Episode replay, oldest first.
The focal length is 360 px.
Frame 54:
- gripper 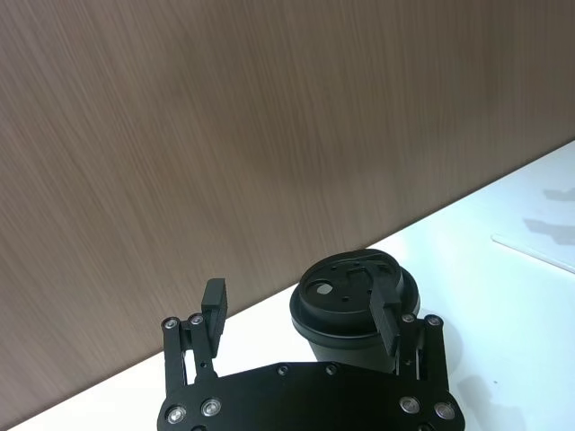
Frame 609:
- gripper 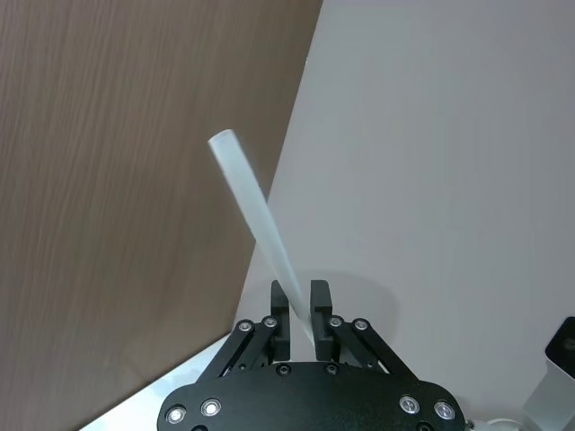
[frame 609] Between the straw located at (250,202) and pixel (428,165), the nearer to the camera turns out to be the straw located at (250,202).
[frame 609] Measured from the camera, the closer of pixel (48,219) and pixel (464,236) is pixel (48,219).
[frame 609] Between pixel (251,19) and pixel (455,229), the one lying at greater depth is pixel (455,229).
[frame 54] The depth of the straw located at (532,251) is 382 mm.
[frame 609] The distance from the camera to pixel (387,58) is 678 mm.
